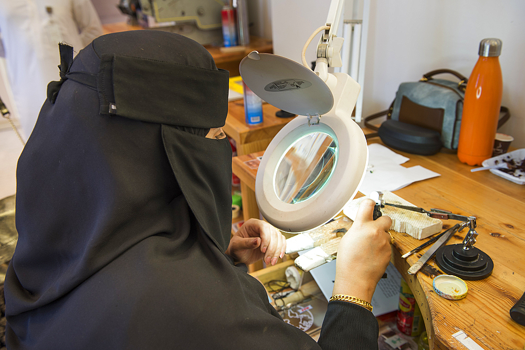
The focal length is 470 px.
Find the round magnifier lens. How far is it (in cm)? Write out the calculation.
Position in the image: (305, 167)
Edges: (280, 199), (331, 135)
Span in the image = sqrt((331 - 280)^2 + (199 - 135)^2) = 82 px
True span: about 12.1 cm
Depth = focal length * true span / span in the image = 470 * 12.1 / 82 = 69.4 cm
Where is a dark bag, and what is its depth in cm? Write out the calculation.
Position in the image: (425, 115)
Edges: (368, 137), (504, 107)
Span in the image = sqrt((504 - 368)^2 + (137 - 107)^2) = 139 px
True span: about 30.8 cm
Depth = focal length * true span / span in the image = 470 * 30.8 / 139 = 104.1 cm
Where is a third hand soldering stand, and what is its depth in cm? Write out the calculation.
Position in the image: (452, 253)
Edges: (377, 192), (490, 273)
Span in the image = sqrt((490 - 377)^2 + (273 - 192)^2) = 139 px
True span: about 20.2 cm
Depth = focal length * true span / span in the image = 470 * 20.2 / 139 = 68.3 cm
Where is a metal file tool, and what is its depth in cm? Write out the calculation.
Position in the image: (433, 249)
Edges: (408, 274), (459, 223)
Span in the image = sqrt((459 - 408)^2 + (274 - 223)^2) = 72 px
True span: about 10.9 cm
Depth = focal length * true span / span in the image = 470 * 10.9 / 72 = 71.2 cm
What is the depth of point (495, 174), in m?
0.926
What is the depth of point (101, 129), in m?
0.566
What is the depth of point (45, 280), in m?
0.614
